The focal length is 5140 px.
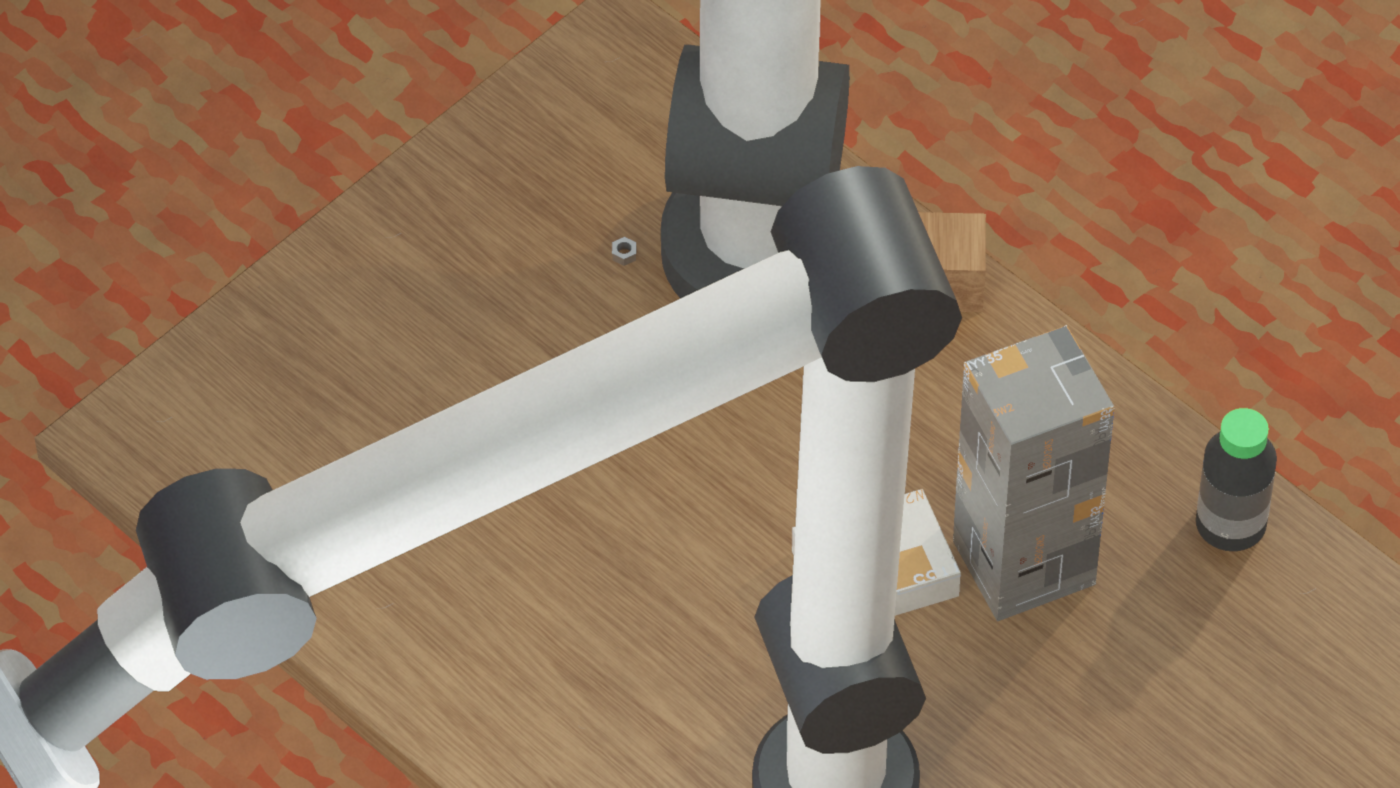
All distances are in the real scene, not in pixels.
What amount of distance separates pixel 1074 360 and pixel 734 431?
1.006 ft

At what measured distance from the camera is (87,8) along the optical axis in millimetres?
4563

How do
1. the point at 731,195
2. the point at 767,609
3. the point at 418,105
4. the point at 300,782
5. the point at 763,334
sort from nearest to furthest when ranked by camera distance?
the point at 763,334 → the point at 767,609 → the point at 731,195 → the point at 300,782 → the point at 418,105

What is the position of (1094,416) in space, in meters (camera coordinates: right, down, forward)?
(0.244, 0.014, 3.172)

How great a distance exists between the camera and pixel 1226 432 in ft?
10.750

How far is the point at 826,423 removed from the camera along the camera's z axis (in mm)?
2868

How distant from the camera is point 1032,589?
10.859 feet

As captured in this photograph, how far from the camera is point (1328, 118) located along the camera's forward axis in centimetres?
448.4

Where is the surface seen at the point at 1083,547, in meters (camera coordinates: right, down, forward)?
(0.246, 0.098, 3.294)

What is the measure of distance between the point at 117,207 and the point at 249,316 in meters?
0.995

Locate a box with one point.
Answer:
(1032, 472)

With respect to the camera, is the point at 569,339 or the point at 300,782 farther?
the point at 300,782

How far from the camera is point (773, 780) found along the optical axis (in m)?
3.217

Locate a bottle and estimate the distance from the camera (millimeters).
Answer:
(1236, 482), 3292 millimeters

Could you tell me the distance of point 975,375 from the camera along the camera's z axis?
3186 mm

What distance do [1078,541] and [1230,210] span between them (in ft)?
3.901

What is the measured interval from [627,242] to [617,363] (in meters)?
0.709

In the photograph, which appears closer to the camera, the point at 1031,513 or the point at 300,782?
the point at 1031,513

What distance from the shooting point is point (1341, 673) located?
3301mm
